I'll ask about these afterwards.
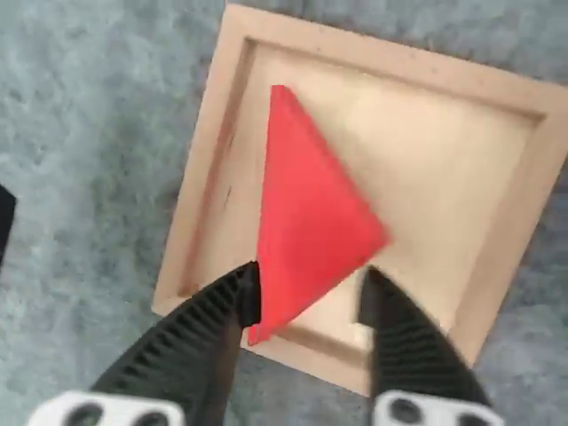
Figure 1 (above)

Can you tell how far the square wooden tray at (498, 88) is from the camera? 12.8 cm
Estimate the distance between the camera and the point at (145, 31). 15.3 cm
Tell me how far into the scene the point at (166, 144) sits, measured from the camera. 15.7 cm
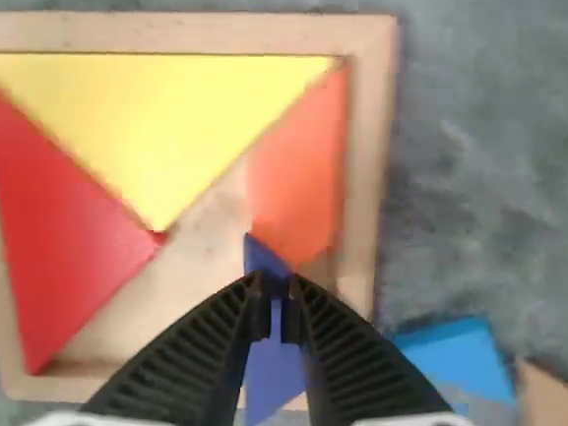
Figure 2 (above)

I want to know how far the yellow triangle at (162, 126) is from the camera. 12.4 cm
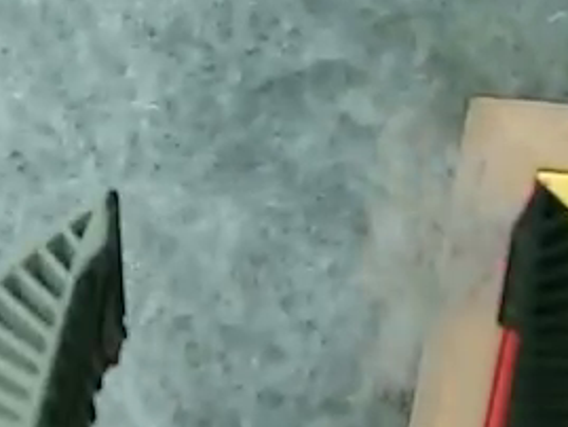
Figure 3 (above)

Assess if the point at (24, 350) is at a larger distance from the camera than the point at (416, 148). no
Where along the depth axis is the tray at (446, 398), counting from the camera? 17.1 cm
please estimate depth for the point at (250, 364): 16.7 cm
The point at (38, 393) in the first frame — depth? 18.4 cm
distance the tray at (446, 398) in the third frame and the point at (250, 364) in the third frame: 3.4 cm
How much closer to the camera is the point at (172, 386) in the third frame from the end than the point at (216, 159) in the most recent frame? 7.5 cm
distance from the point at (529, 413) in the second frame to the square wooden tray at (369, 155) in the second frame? 9.9 cm
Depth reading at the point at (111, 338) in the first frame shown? 17.3 cm
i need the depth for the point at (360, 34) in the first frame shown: 13.5 cm
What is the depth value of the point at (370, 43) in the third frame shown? 15.3 cm
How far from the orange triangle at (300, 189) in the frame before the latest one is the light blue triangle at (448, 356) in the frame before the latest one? 6.7 cm
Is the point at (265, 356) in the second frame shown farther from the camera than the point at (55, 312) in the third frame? yes
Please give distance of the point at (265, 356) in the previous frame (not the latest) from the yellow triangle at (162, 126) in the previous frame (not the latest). 7.4 cm
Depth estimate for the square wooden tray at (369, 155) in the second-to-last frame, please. 12.0 cm
